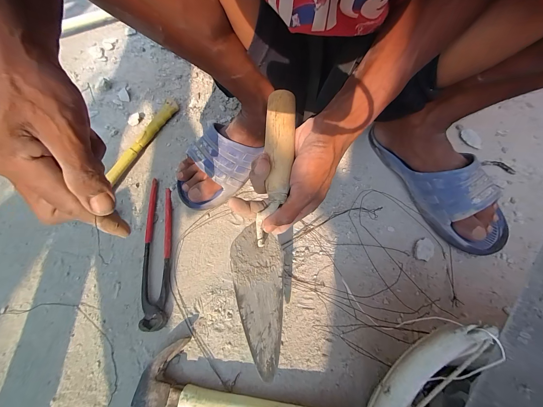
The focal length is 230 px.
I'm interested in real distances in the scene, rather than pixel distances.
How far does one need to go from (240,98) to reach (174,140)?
197mm

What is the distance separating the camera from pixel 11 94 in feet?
0.493

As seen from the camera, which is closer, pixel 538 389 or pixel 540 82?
pixel 538 389

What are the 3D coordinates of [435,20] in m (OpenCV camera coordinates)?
(0.149, -0.165, 0.212)

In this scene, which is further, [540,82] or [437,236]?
[437,236]

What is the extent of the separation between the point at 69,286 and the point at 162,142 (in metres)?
0.285

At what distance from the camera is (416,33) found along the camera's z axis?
0.220m

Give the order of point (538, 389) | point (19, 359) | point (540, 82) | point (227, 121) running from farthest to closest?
1. point (227, 121)
2. point (19, 359)
3. point (540, 82)
4. point (538, 389)

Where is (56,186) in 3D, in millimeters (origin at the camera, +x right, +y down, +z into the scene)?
(-156, -13, 170)

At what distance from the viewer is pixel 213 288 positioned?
33.4 centimetres

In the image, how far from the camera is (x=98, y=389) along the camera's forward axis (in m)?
0.284

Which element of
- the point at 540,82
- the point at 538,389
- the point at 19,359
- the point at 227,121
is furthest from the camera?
the point at 227,121

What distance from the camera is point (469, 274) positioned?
0.324m

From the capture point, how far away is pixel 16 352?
0.307m

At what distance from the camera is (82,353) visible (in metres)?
0.303

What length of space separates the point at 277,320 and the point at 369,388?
0.140m

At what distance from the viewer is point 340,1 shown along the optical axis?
19.3cm

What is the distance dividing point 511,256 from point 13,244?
75.1 cm

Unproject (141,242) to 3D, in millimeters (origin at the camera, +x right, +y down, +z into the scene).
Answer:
(-206, 61, 372)

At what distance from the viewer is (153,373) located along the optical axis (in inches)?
10.67

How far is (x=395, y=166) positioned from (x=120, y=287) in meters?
0.470

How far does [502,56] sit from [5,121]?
16.04 inches

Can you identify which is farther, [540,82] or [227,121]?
[227,121]
